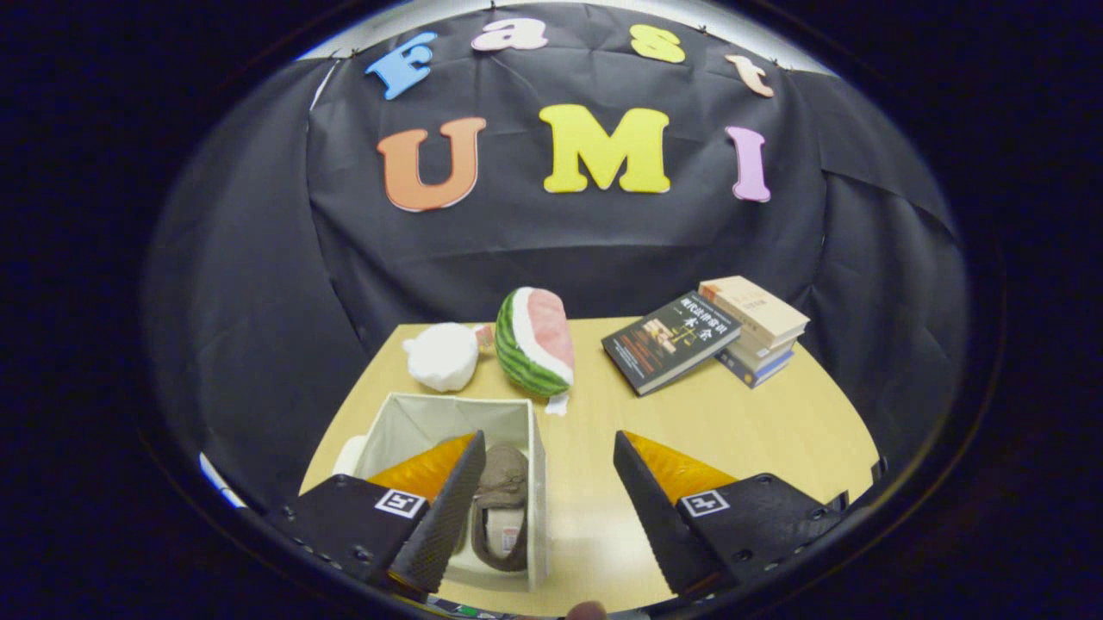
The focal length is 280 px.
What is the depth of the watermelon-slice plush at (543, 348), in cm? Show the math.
Real size ≈ 13.6 cm
Edge pixels: (495, 348), (572, 348)
Size in the image = 572 - 495 = 77 px
Depth = focal length × real size / size in the image = 280 × 13.6 / 77 = 49.5 cm
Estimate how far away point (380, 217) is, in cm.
66.4
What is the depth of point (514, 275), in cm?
78.9
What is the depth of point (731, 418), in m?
0.410
